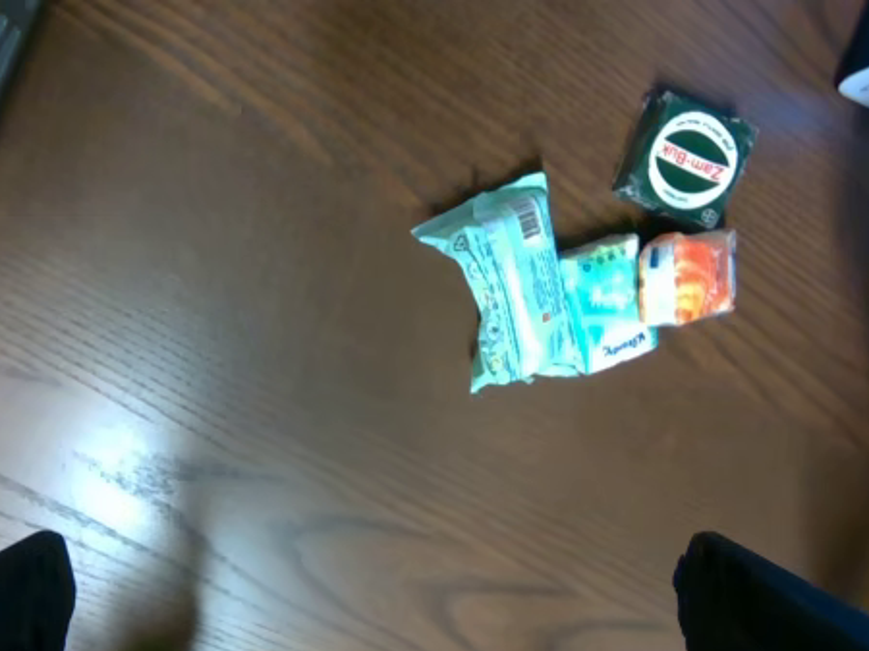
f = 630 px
**In the photo, does the snack bag at (x=684, y=261) appear to the left of the hand?**
No.

**Please find the distance between the teal packet at (x=495, y=232) and the gripper's fingertips. A rough figure will do.**
~28cm.

**fingertips to the snack bag at (x=684, y=261), forward component along the approach axis only? A rough figure will do.**
~27cm.

